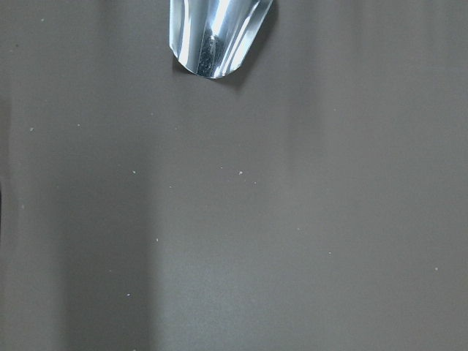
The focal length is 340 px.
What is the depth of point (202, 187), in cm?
33.1
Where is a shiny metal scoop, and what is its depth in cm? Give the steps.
Pixel: (212, 32)
Edges: (170, 39), (254, 39)
Apparent size = 254 - 170 = 84 px
Actual size ≈ 7.7 cm
Distance = focal length × actual size / apparent size = 340 × 7.7 / 84 = 31.2 cm
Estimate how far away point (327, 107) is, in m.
0.34
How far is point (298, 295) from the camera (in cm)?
34.0
